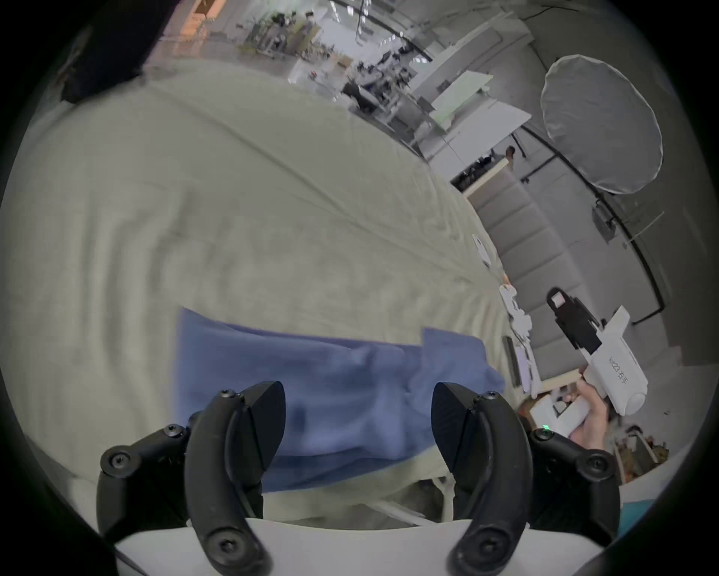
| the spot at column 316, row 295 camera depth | 23.4 centimetres |
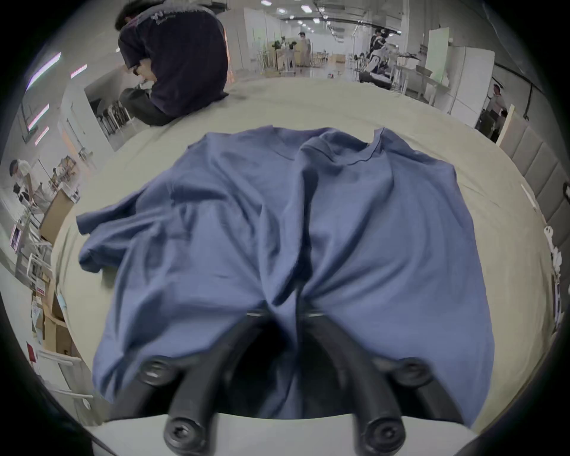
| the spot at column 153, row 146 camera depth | 29.1 centimetres |
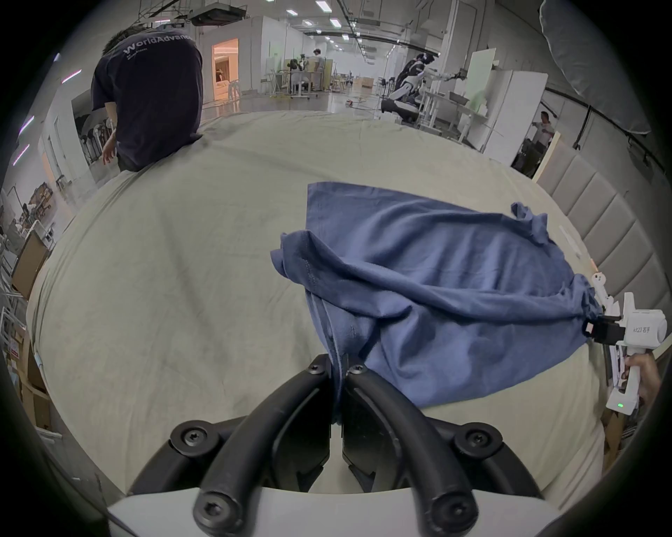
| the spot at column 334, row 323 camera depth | 13.8 centimetres |
